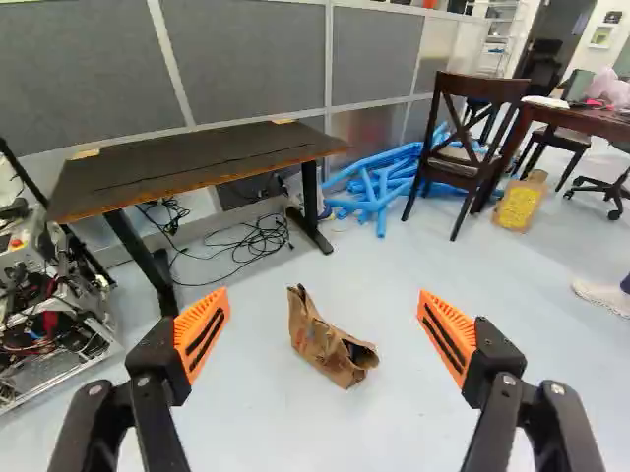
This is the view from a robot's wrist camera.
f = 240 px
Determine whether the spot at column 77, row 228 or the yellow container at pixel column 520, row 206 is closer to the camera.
the spot at column 77, row 228
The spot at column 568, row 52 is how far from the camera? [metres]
approx. 4.31 m
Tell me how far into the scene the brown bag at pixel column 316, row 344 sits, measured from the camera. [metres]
approx. 0.86 m
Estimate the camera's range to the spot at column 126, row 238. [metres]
approx. 0.92 m
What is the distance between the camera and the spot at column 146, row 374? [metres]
approx. 0.10 m
